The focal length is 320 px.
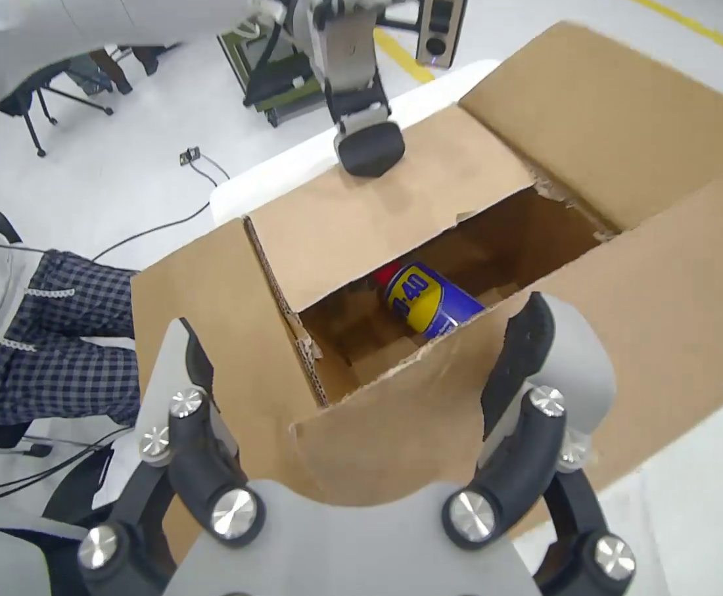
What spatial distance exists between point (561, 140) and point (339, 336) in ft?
0.957

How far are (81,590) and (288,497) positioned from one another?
0.716 meters

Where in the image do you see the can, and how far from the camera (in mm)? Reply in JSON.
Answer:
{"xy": [426, 299], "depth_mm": 309}

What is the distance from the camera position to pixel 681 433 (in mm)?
147

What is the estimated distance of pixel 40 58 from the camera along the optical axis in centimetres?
25.1

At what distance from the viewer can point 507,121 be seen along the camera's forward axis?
26.3 cm

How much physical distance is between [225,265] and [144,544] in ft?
0.789

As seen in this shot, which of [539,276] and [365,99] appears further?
[539,276]

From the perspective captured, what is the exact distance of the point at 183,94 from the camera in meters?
1.931

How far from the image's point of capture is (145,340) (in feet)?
0.846

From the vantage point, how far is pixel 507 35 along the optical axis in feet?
5.229

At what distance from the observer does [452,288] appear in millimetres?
312

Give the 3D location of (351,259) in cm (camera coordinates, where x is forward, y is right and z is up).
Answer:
(24.7, -1.0, 3.1)

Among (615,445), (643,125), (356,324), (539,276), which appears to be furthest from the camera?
(356,324)

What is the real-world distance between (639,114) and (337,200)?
0.798ft

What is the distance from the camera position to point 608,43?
0.236 meters

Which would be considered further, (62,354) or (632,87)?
(62,354)

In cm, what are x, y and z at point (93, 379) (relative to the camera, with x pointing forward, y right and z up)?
(59.7, -53.1, -16.0)
